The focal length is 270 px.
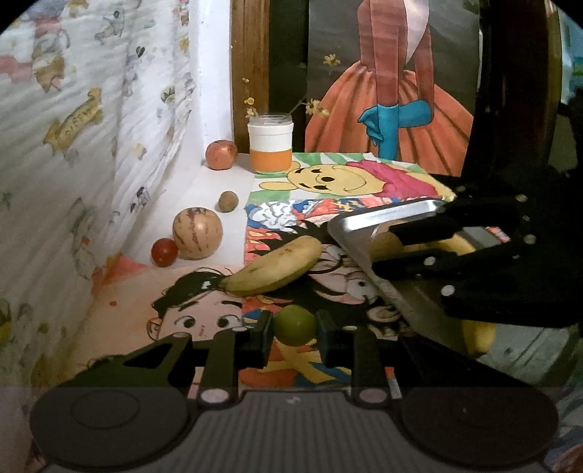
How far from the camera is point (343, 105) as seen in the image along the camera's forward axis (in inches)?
27.80

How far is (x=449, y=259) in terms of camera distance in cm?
13.5

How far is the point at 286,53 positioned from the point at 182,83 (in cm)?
45.6

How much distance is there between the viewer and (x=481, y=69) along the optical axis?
60.5cm

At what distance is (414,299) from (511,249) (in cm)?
12.8

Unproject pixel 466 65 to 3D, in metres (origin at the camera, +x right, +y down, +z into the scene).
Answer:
(0.585, -0.636, 0.603)

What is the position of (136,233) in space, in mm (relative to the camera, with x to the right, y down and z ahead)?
(-184, -24, 280)

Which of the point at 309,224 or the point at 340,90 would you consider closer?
the point at 309,224

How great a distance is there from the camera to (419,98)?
68.8 cm

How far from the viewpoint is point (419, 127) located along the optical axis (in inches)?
29.45

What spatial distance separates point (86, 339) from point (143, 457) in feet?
0.614

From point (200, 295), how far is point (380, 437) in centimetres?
20.8

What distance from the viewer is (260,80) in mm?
475

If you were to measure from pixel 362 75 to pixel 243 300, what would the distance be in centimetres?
74.5

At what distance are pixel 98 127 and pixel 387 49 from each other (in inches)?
31.48

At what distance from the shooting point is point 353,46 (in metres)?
0.596

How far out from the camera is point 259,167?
1.584 feet

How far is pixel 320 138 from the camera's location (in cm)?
76.5

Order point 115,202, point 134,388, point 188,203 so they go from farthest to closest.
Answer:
point 188,203, point 115,202, point 134,388

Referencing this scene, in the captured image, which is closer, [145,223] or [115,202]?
[115,202]

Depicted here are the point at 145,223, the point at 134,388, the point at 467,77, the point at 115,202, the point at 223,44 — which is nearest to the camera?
the point at 134,388

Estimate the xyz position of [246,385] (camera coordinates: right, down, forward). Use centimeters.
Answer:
(-2.9, 8.2, 15.2)

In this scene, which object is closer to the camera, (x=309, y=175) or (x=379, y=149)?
(x=309, y=175)
